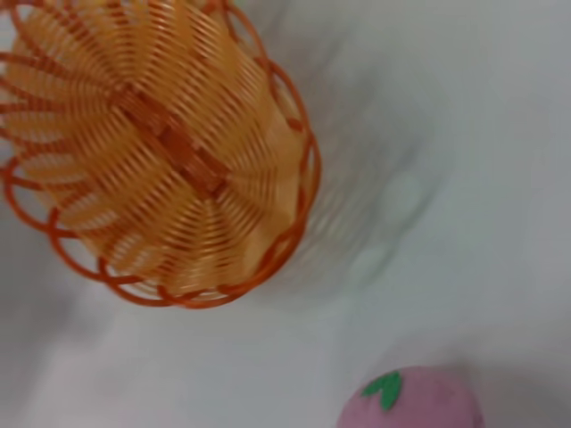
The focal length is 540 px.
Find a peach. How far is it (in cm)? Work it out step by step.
Location: (419, 406)
Opposite edges: (351, 397), (476, 397)
Apparent size = 476 - 351 = 125 px
Real size ~ 4.2 cm
Distance from the camera = focal length * real size / apparent size = 540 * 4.2 / 125 = 18.1 cm
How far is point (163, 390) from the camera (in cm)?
24.8
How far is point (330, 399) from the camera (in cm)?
22.6
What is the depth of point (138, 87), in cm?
26.5
